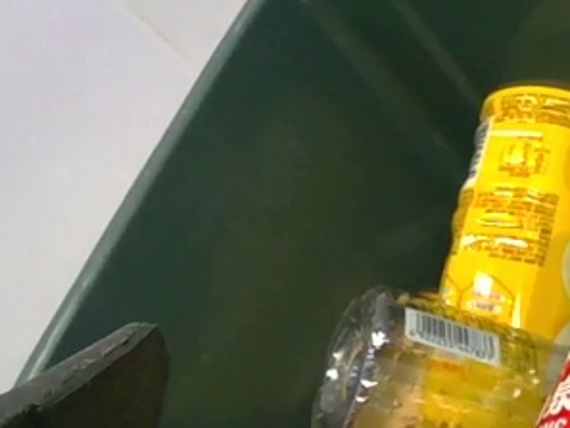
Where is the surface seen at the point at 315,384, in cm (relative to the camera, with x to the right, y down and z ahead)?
(1.5, 7.6, 37.4)

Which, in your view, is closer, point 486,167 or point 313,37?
point 486,167

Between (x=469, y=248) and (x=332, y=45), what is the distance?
4.41 inches

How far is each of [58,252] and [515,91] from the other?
612mm

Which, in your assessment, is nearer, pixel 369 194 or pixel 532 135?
pixel 532 135

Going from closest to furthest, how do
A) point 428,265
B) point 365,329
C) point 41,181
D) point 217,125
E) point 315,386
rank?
point 365,329 < point 217,125 < point 315,386 < point 428,265 < point 41,181

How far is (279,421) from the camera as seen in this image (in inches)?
14.17

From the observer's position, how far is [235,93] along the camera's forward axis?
34.0cm

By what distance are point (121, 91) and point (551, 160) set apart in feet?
2.024

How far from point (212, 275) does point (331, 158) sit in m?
0.075

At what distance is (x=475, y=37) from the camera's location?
338 mm

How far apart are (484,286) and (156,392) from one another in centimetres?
17.9

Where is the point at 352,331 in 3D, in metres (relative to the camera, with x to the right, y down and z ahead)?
(0.021, 0.036, 0.253)

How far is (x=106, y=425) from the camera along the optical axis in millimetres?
127

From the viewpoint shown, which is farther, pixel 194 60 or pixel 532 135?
pixel 194 60

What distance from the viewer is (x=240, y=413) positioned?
34.9 centimetres

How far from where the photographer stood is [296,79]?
13.96 inches

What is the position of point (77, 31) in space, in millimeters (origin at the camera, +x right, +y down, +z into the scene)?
(-189, -170, 824)

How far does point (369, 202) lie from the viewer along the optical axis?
1.259 ft

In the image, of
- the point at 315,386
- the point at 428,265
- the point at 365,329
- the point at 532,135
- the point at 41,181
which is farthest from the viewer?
the point at 41,181

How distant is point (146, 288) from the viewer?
0.324 meters

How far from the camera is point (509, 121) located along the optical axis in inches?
12.66

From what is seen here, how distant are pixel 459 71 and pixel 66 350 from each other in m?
0.197
